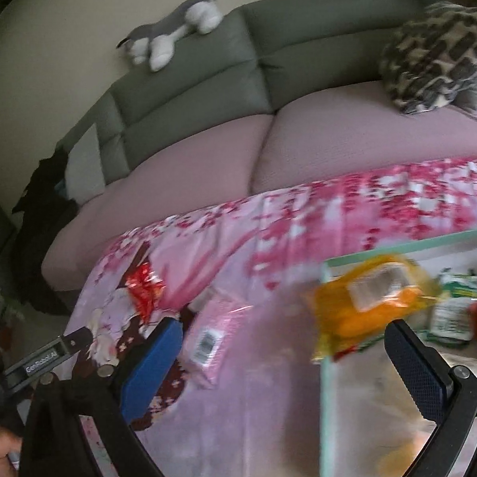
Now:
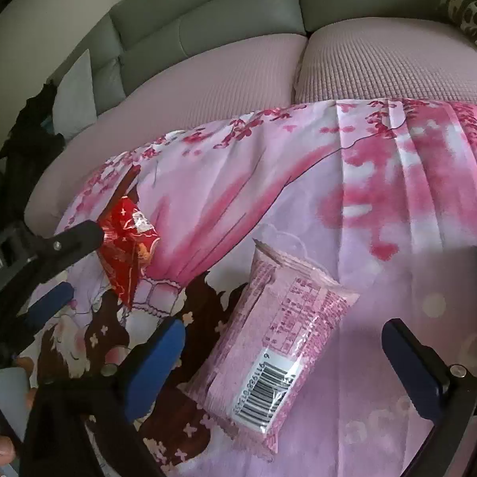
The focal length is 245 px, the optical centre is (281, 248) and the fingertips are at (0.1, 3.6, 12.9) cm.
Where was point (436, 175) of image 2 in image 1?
[311, 238]
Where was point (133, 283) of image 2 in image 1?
[150, 311]
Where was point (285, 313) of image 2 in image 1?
[214, 311]
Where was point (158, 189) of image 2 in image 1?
[163, 257]
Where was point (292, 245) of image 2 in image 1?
[228, 286]
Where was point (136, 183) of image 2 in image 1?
[149, 253]
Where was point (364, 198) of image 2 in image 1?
[266, 259]
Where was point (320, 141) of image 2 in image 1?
[251, 226]
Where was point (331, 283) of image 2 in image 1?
[239, 301]
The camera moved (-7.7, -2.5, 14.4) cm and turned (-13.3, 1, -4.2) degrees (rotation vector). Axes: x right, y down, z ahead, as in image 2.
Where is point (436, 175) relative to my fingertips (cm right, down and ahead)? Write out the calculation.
Same point in image 1: (311, 238)
Lens distortion: too large to triangulate
Estimated depth ≈ 14.5 cm
Right of the camera ≈ 11.2 cm
Down from the camera ≈ -5.3 cm
Offset = (right, down, depth) - fingertips = (11.2, -5.3, 14.5) - (0.1, 3.6, 12.9) = (11.1, -8.9, 1.6) cm
Would the fingertips close on that exact spot? no
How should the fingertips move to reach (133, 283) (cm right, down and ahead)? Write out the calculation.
Same point in image 1: (150, 311)
Lens distortion: too large to triangulate
Estimated depth ≈ 15.2 cm
Right of the camera ≈ -10.7 cm
Down from the camera ≈ 2.5 cm
Offset = (right, down, depth) - fingertips = (-10.7, 2.5, 15.2) - (0.1, 3.6, 12.9) = (-10.8, -1.1, 2.3) cm
Would the fingertips close on that exact spot? no
